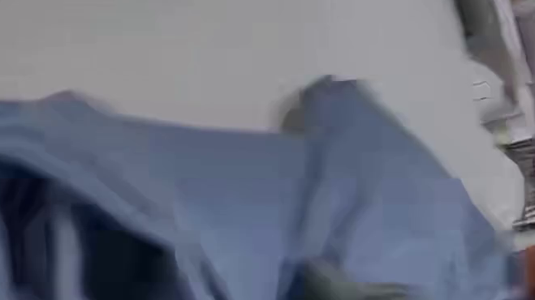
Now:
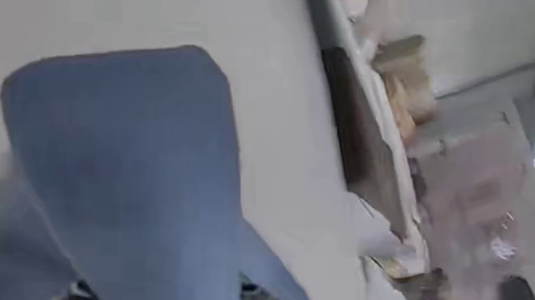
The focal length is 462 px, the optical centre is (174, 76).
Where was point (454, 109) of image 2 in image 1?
out of view
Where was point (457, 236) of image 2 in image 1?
out of view
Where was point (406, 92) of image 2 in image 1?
out of view
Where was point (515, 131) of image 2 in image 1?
out of view
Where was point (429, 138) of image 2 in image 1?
out of view
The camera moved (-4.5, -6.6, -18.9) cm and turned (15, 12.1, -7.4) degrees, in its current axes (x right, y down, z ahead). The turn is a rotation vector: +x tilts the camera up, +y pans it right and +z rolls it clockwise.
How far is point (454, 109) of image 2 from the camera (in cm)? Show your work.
Match in image 1: out of view, so can't triangulate
Estimated depth ~ 563.3 cm
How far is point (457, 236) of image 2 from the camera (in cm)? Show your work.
Match in image 1: out of view, so can't triangulate
Estimated depth ~ 590.6 cm
